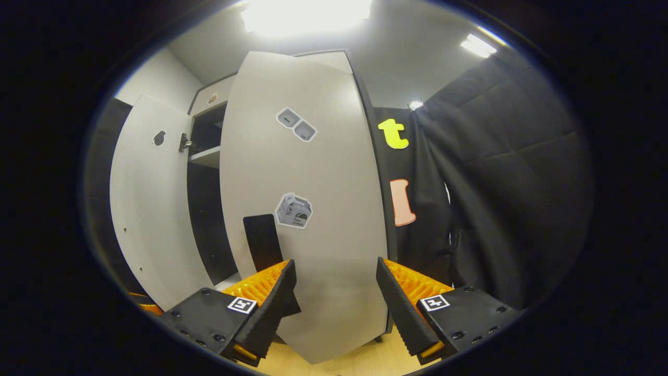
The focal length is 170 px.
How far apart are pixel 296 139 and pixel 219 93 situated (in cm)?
33.2

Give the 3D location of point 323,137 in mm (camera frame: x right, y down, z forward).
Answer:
(-18, -105, 269)

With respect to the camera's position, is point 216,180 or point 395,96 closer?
point 216,180

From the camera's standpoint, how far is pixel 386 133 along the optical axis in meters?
1.03

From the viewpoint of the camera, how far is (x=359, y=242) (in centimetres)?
26.5

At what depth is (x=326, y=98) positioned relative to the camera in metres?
0.28

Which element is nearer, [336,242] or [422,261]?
[336,242]

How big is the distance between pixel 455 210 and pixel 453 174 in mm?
250

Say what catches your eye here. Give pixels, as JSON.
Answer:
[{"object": "dark handle", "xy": [263, 243]}]

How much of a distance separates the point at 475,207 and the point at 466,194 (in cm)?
10.4

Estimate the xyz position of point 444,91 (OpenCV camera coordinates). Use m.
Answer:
(0.699, -0.723, 0.687)

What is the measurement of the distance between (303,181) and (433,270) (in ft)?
3.54

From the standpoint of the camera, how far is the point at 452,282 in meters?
0.72

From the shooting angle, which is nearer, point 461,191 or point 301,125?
point 301,125

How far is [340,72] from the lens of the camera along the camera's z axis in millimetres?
289

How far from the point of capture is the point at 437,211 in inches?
35.35

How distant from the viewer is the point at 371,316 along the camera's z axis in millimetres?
262

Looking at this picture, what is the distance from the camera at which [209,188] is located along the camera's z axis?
41.2 centimetres
